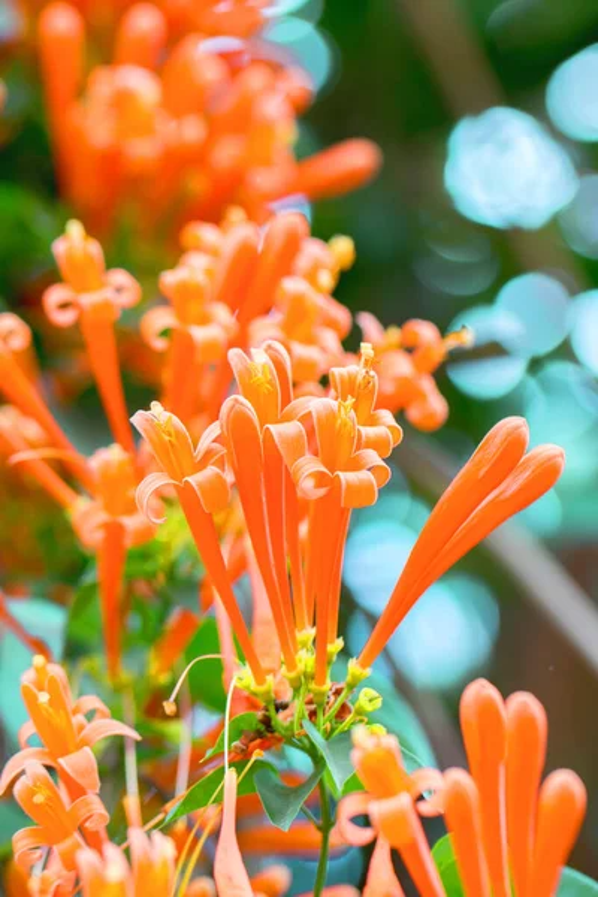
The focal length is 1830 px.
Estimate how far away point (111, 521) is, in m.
0.420
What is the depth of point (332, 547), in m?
0.352
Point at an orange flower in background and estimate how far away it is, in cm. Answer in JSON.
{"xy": [195, 498], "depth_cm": 34.9}
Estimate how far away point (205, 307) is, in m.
0.425
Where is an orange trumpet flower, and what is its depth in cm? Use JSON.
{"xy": [331, 510], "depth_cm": 34.7}
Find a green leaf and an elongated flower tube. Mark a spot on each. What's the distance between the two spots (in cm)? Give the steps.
Green leaf: pixel (213, 788), depth ≈ 35.1 cm
Elongated flower tube: pixel (262, 473), depth ≈ 34.8 cm
Difference in the image plane ≈ 6.1 cm
Depth difference = 35.1 − 34.8 = 0.3 cm
Distance = √(difference in the image plane² + depth difference²) = √(6.1² + 0.3²) = 6.1 cm
